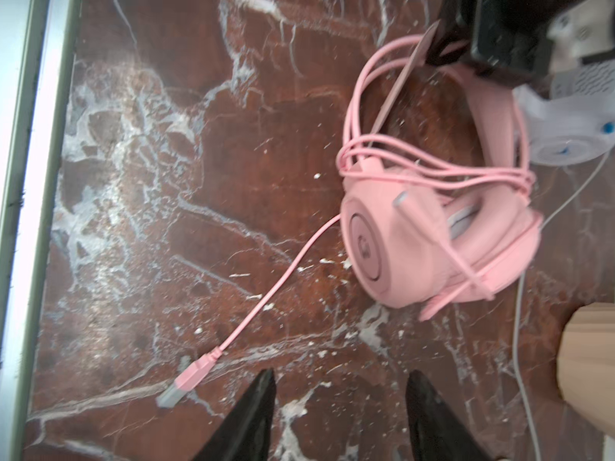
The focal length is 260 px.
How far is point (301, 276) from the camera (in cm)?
23.6
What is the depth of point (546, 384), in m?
0.36
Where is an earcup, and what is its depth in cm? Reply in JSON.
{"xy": [402, 267], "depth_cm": 16.9}
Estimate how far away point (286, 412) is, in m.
0.23
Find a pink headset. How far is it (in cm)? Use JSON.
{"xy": [440, 248], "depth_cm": 14.8}
